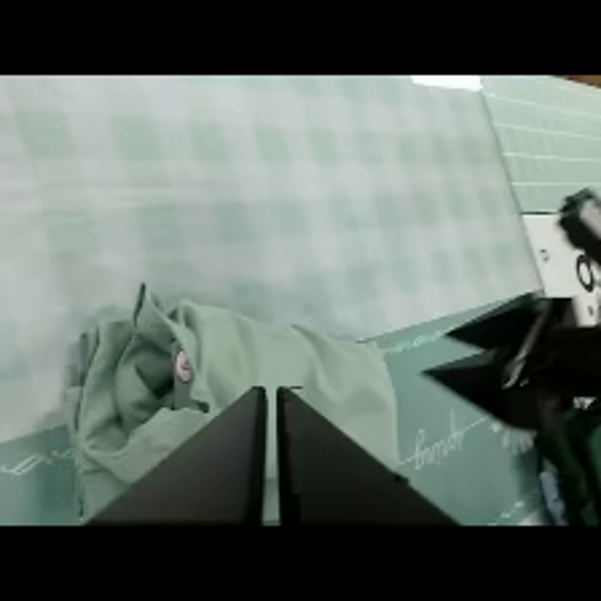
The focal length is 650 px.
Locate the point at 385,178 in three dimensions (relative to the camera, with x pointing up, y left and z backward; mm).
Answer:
(153, -122, -745)

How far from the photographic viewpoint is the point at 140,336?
44.0cm

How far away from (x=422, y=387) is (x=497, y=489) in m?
0.161

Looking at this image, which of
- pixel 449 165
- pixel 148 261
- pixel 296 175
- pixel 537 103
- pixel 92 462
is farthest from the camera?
pixel 537 103

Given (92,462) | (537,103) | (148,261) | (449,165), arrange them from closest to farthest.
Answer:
(92,462)
(148,261)
(449,165)
(537,103)

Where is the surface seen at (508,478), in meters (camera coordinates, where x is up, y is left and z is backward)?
(-0.198, -0.268, -0.755)

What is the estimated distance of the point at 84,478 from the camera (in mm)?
425

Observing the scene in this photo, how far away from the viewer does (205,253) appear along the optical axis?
0.549 m

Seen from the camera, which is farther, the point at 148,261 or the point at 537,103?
the point at 537,103

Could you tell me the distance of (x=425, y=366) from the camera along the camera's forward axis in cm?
70.9

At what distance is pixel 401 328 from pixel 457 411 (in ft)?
0.387

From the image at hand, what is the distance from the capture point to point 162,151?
546 mm

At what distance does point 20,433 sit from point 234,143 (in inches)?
12.80

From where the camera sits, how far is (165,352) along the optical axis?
0.442 meters

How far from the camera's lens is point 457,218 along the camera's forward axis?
825 mm

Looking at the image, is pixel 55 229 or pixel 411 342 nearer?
pixel 55 229

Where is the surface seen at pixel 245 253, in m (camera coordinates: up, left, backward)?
(0.051, 0.031, -0.578)

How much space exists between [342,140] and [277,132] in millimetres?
96

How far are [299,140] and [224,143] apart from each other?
101mm

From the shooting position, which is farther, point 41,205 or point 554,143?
point 554,143

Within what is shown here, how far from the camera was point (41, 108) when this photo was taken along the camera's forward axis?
1.581 ft

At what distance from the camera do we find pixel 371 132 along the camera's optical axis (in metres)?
0.749

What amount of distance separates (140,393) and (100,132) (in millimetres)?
218
